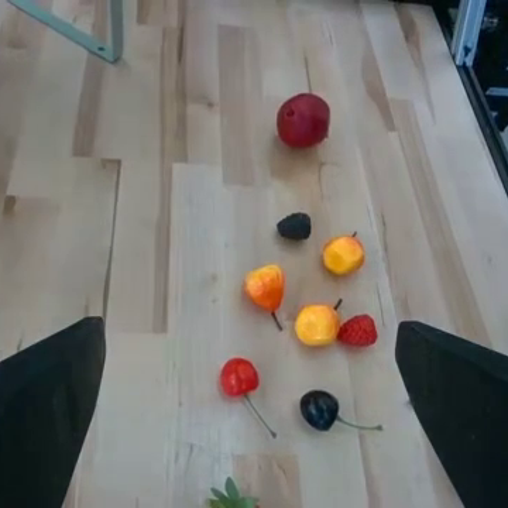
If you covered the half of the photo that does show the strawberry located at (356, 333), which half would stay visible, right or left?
Left.

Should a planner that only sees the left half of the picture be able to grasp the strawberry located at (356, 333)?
No.

